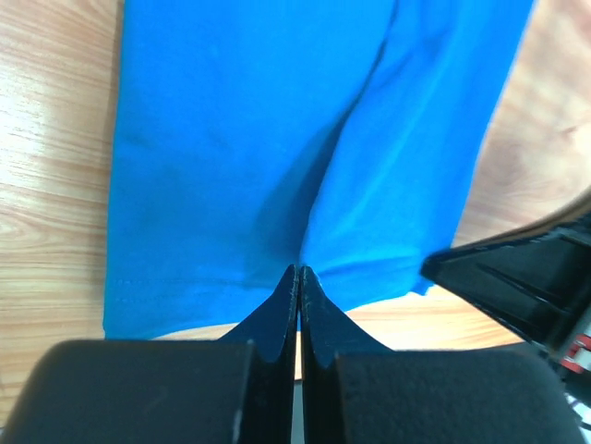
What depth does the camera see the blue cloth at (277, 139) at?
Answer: 155 mm
